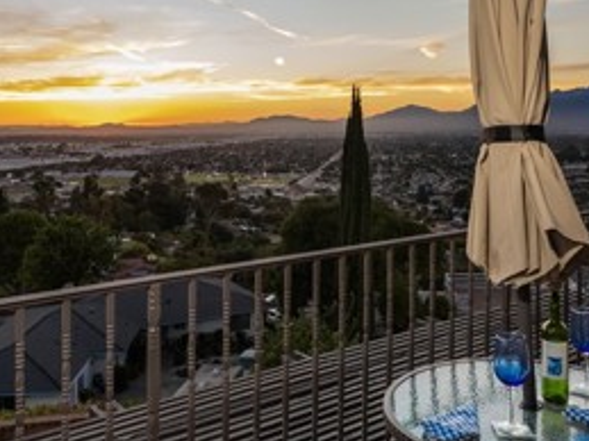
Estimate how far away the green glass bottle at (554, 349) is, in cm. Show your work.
Edge pixels: (554, 291), (554, 407)
Real span ~ 37.9 cm
Span in pixels = 407 - 291 = 116 px
Focal length ~ 670 px
Depth = focal length * real span / span in pixels = 670 * 37.9 / 116 = 218.9 cm
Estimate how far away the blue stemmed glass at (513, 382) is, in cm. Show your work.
Edge pixels: (509, 331), (512, 439)
Real span ~ 33.3 cm
Span in pixels = sqrt((512 - 509)**2 + (439 - 331)**2) = 108 px
Depth = focal length * real span / span in pixels = 670 * 33.3 / 108 = 206.6 cm
